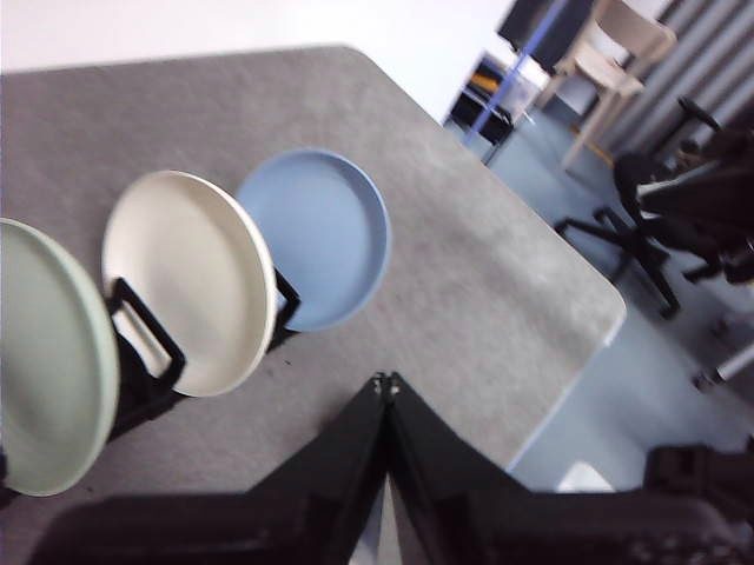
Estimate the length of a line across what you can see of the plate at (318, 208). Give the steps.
True span ~ 19.1 cm
Opposite edges: (291, 151), (354, 312)
Span in the image = sqrt((354 - 291)**2 + (312 - 151)**2) = 173 px
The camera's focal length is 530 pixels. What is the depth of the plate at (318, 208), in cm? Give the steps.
Distance from the camera = focal length * true span / span in the image = 530 * 19.1 / 173 = 58.5 cm
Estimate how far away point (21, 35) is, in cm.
67.5
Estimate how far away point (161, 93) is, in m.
0.79
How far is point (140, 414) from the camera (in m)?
0.49
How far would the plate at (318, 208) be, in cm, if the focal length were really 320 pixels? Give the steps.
Distance from the camera = focal length * true span / span in the image = 320 * 19.1 / 173 = 35.3 cm
